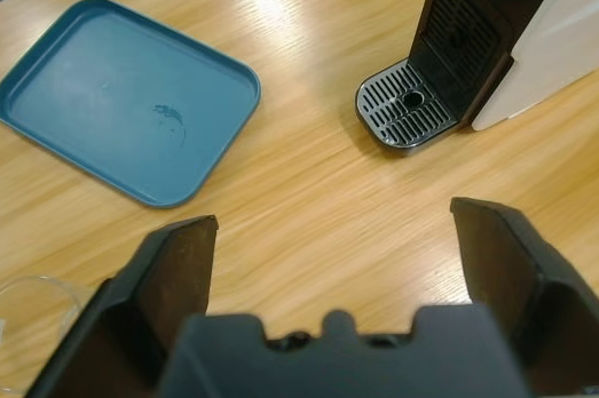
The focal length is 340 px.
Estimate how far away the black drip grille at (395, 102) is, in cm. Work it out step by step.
Physical size ≈ 8.0 cm
Edges: (375, 75), (425, 141)
Apparent size = √((425 - 375)² + (141 - 75)²) = 83 px
Depth = focal length · physical size / apparent size = 340 · 8.0 / 83 = 32.8 cm
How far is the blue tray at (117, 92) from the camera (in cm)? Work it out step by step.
Physical size ≈ 17.2 cm
Edges: (86, 169), (165, 26)
Apparent size = √((165 - 86)² + (169 - 26)²) = 163 px
Depth = focal length · physical size / apparent size = 340 · 17.2 / 163 = 35.9 cm
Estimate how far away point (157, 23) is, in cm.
35.4
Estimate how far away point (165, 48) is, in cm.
35.5
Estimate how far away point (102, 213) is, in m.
0.313
